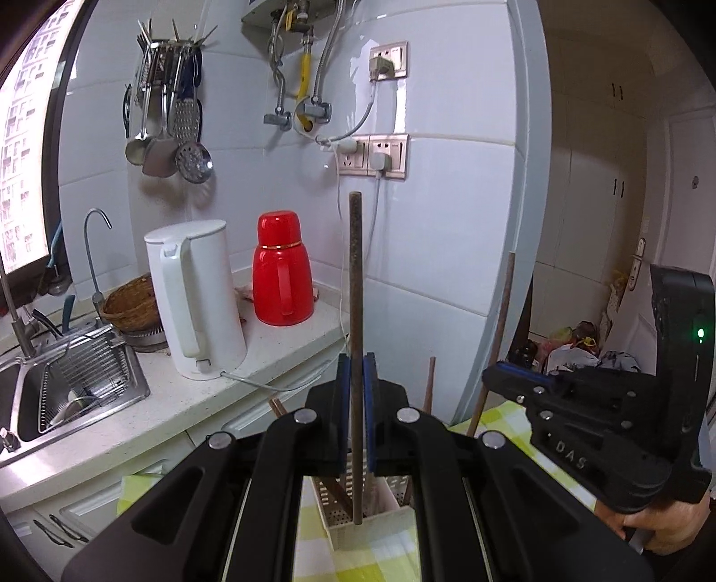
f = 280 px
**Question:** How far away does pixel (293, 267) sit from the point where this was shot in centimetres?
**Answer:** 54.0

**Question:** Give me the depth of pixel (500, 250). [centimetres]
**Answer:** 40.7

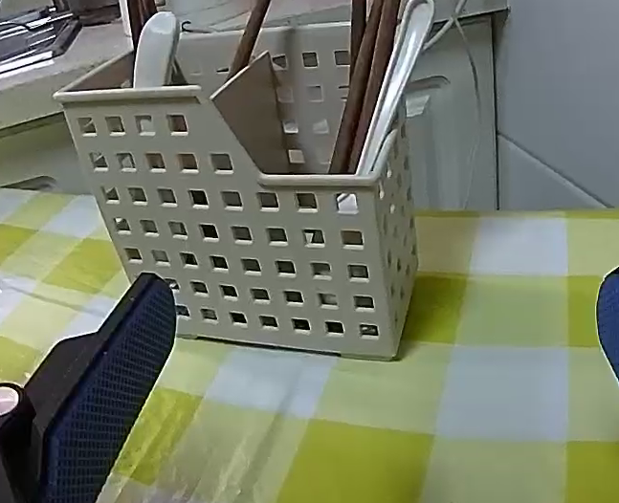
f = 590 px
**Question:** How far away does pixel (268, 499) sit from the point where this was shot in centimetres?
**Answer:** 23.2

**Question:** Give me the depth of pixel (11, 95). [centimetres]
**Answer:** 49.5

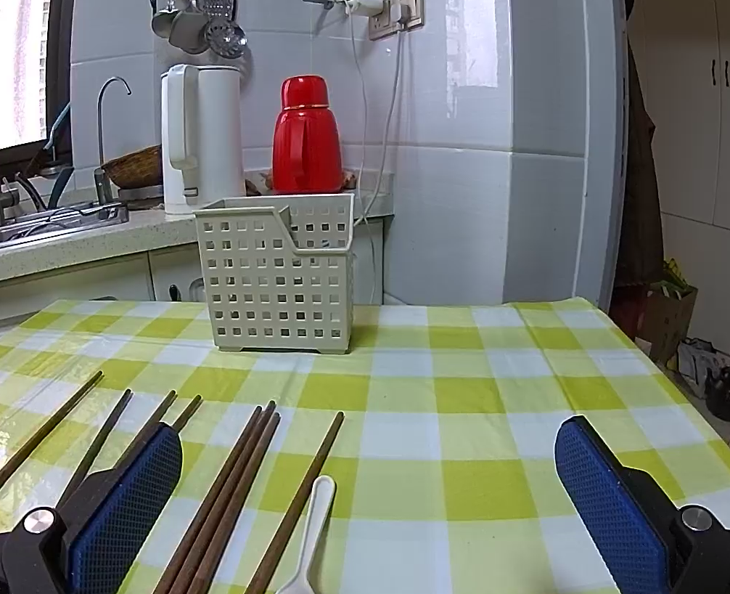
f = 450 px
**Question:** How far away does pixel (107, 97) sit from the point where this was shot in centimetres?
**Answer:** 96.7

**Question:** Give me the depth of pixel (664, 502). [centimetres]
**Answer:** 6.7

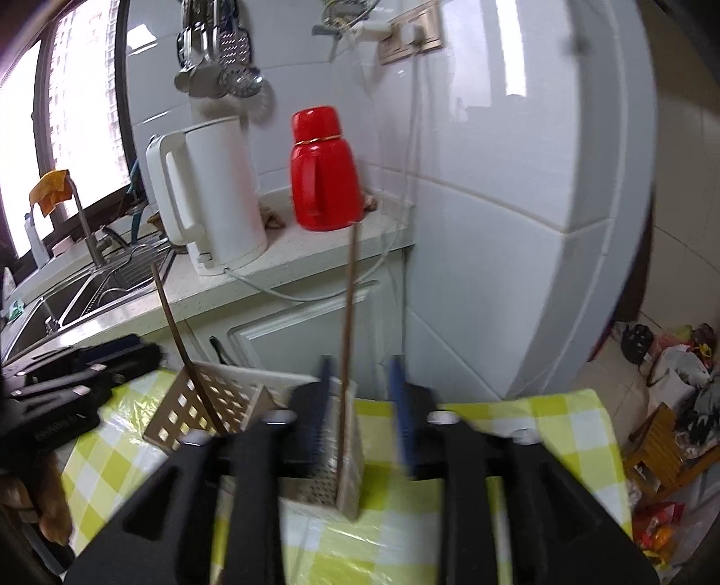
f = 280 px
**Question:** How far away does pixel (484, 245) sit from the point where this was shot in centimetres?
**Answer:** 35.2

**Question:** Give me the depth of pixel (451, 306). [centimetres]
**Answer:** 47.3

